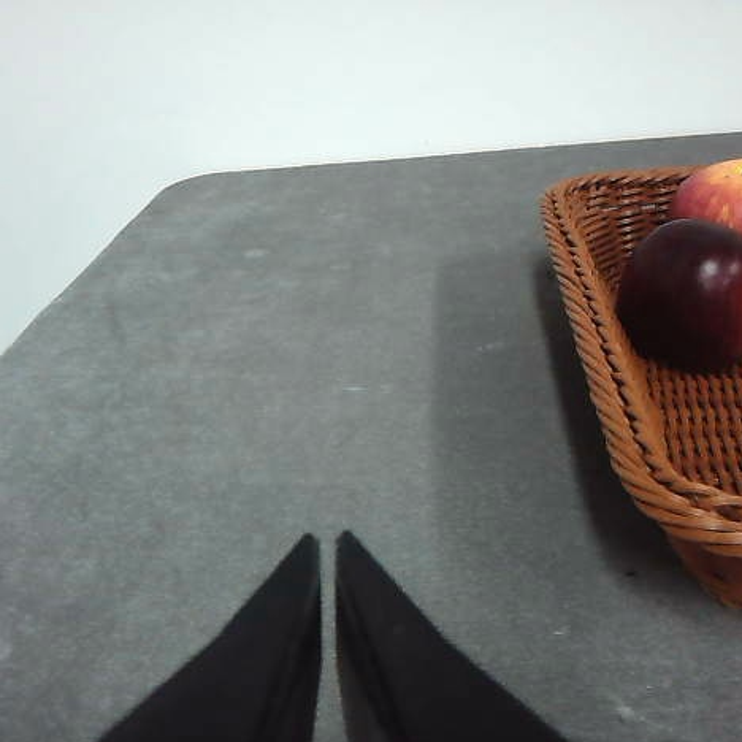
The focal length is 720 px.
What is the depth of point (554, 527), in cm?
27.9
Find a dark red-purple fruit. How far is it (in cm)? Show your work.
Pixel: (695, 284)
Endpoints: (679, 367), (714, 224)
Apparent span = sqrt((714 - 679)^2 + (367 - 224)^2) = 147 px
Actual span: about 6.5 cm
Depth = focal length * actual span / apparent span = 720 * 6.5 / 147 = 31.8 cm
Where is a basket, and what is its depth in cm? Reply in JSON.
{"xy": [717, 452], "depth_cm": 28.8}
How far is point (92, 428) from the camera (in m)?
0.371
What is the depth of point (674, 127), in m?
0.666
